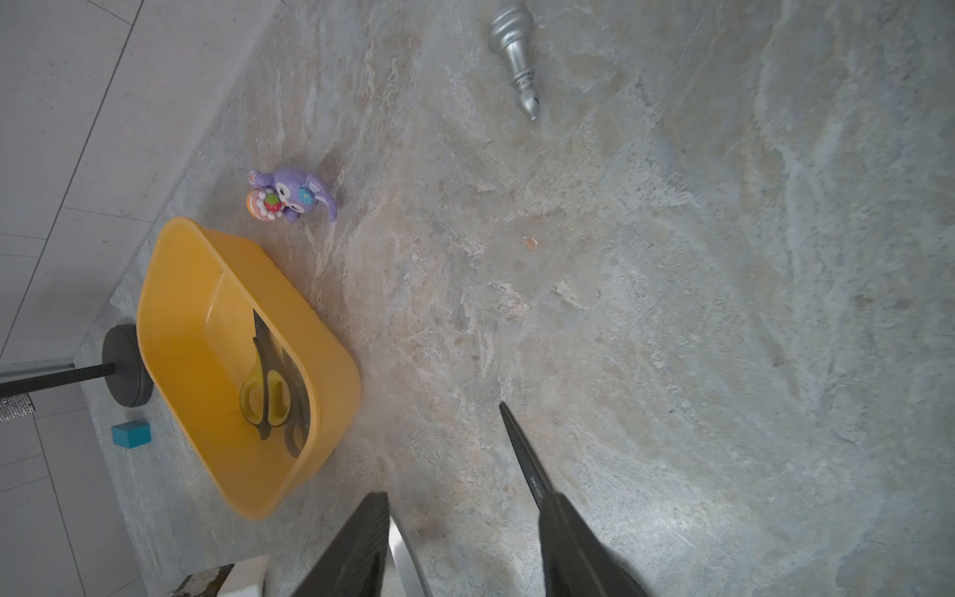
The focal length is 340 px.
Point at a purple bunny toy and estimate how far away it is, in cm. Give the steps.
Pixel: (300, 187)
Opposite edges: (292, 168), (292, 221)
Apparent size = 221 − 168 = 53 px
True size ≈ 4.8 cm
Depth = focal length × true size / apparent size = 340 × 4.8 / 53 = 30.8 cm
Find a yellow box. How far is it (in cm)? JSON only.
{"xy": [194, 349], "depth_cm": 37.5}
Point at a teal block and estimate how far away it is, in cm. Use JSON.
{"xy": [131, 434], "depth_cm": 48.8}
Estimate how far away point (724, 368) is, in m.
0.19
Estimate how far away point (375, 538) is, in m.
0.08
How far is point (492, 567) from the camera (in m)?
0.26
